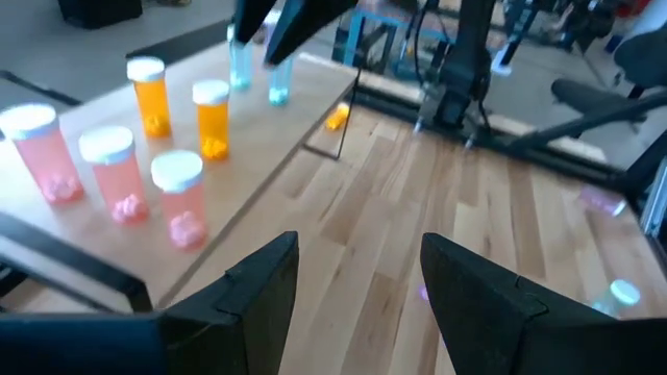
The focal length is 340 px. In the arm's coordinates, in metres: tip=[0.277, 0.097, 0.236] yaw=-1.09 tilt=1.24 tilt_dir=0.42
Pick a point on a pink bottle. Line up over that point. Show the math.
Pink bottle: pixel (28, 120)
Going straight down, the gripper lands: below the image
Offset right in the image ≈ -0.182 m
Offset up in the image ≈ 0.101 m
Image right, in the arm's axes = (cos(yaw), sin(yaw)) = (cos(-1.09), sin(-1.09)) = (0.462, -0.887)
Image up, in the arm's axes = (-sin(yaw), cos(yaw)) = (0.887, 0.462)
Move = offset right · image right + offset up · image up = -0.182 · (0.462, -0.887) + 0.101 · (0.887, 0.462) = (0.006, 0.208) m
New position = tip + move = (0.277, 0.097) + (0.006, 0.208) = (0.283, 0.305) m
Length of the move = √(0.006² + 0.208²) = 0.208 m
Lined up already (within 0.02 m)? 0.208 ≥ 0.02, so no
